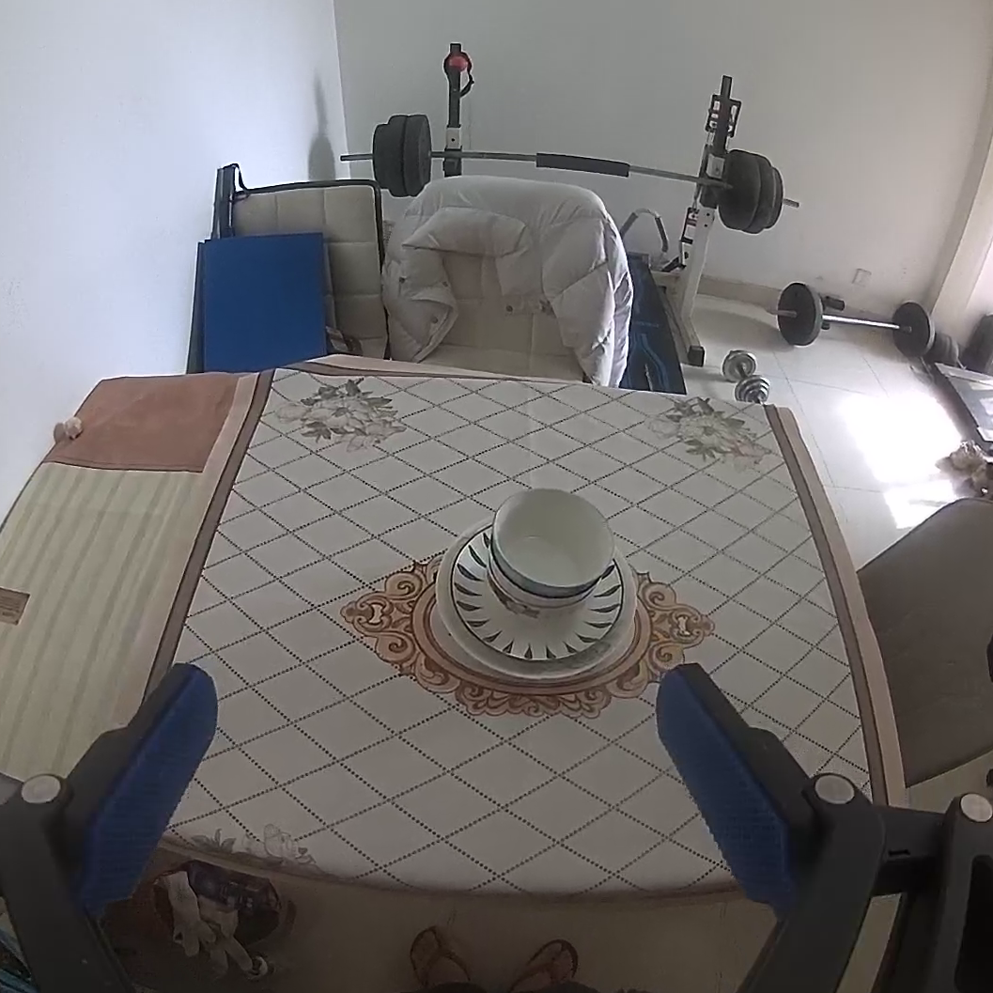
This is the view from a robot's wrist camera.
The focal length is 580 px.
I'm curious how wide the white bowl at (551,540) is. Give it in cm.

11.5 cm

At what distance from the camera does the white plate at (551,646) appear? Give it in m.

0.547 m

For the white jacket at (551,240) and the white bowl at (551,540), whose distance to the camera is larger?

The white jacket

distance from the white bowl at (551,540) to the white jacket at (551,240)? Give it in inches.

35.3 in

